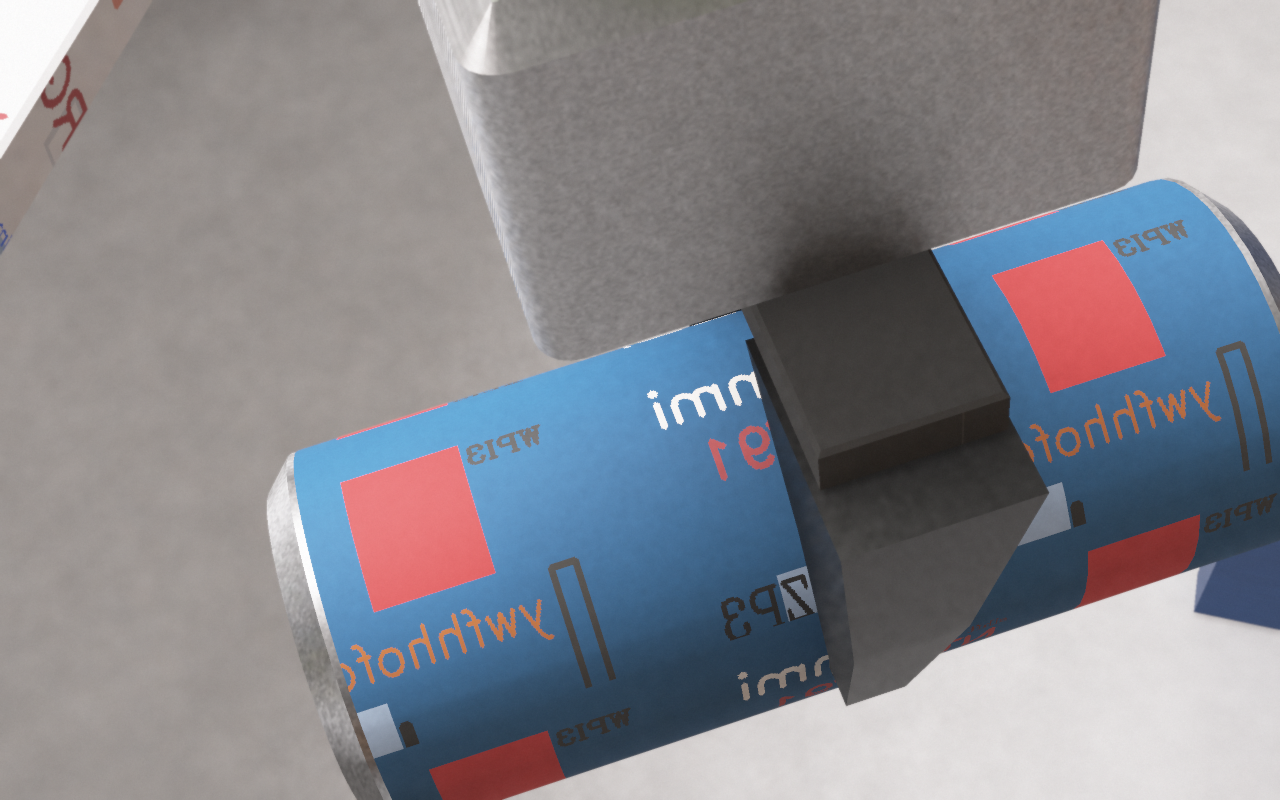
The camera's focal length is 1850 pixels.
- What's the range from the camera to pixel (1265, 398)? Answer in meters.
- approx. 0.233 m
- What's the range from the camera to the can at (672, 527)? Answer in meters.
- approx. 0.227 m
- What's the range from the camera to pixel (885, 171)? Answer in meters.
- approx. 0.159 m
